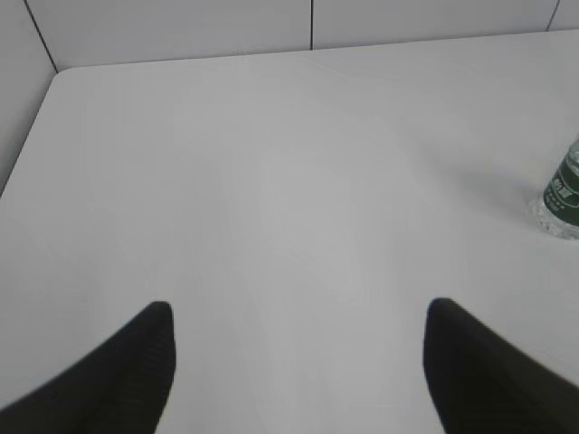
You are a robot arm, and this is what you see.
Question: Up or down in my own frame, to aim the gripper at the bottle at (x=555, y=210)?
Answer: down

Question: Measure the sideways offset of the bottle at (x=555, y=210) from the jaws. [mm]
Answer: right 251 mm

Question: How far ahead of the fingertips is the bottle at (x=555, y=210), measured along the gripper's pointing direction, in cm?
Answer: 30.2 cm

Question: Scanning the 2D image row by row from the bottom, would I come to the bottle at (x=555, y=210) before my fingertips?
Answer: no

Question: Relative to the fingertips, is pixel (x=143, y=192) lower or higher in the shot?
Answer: higher

